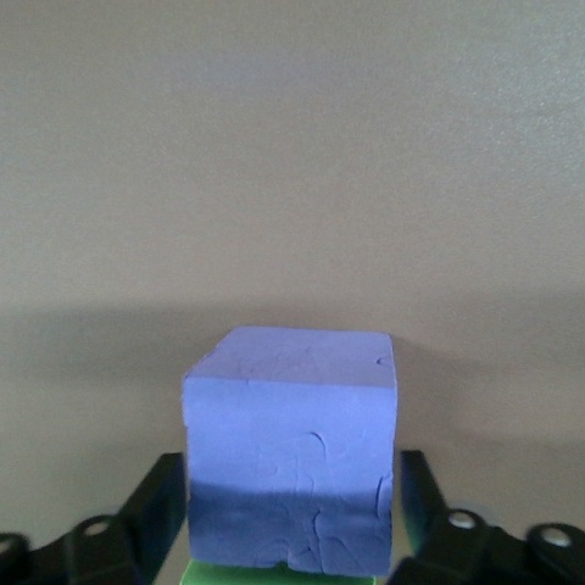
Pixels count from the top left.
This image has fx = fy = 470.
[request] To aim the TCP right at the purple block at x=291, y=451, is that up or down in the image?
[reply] It has to go up to point at the purple block at x=291, y=451.
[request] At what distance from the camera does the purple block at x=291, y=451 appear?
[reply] Somewhere near 13.0 cm.
